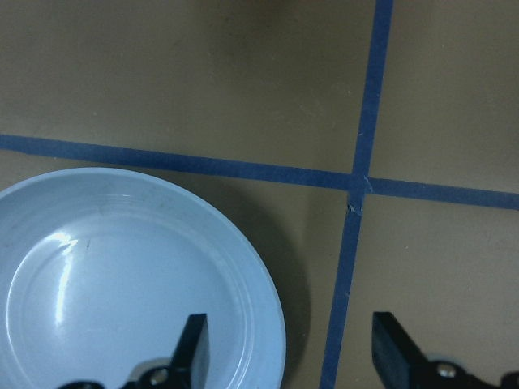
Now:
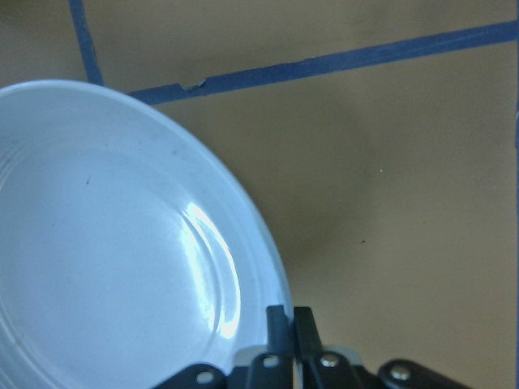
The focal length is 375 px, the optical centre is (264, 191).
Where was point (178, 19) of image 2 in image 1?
out of view
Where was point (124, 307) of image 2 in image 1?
out of view
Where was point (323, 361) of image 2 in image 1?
on the gripper
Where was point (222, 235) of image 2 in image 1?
out of view
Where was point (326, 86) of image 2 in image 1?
out of view
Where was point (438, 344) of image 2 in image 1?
out of view
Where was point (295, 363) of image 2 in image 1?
on the gripper
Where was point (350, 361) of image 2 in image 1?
on the gripper
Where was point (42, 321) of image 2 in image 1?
out of view
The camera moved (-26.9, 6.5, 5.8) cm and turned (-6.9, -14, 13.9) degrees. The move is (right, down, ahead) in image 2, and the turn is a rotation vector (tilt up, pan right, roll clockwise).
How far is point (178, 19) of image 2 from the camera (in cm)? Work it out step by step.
Same point in image 1: out of view, so can't triangulate
Estimated depth ≈ 21.7 cm
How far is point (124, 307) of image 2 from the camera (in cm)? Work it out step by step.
Same point in image 1: out of view, so can't triangulate
Estimated depth ≈ 21.2 cm
